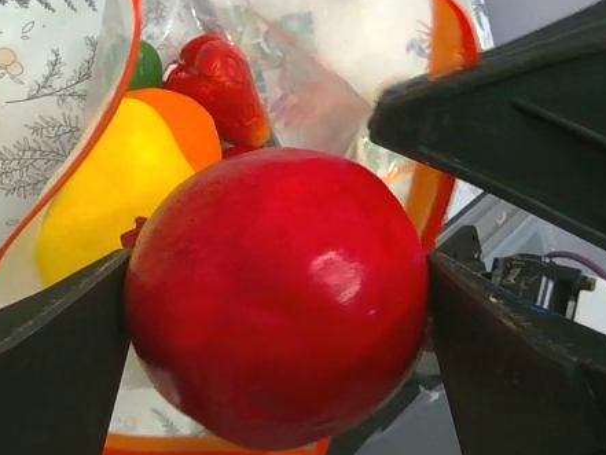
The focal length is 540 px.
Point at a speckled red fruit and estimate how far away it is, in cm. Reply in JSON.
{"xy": [275, 286], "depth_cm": 10.7}
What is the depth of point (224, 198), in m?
0.117
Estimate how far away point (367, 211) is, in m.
0.119
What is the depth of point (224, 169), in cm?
12.6
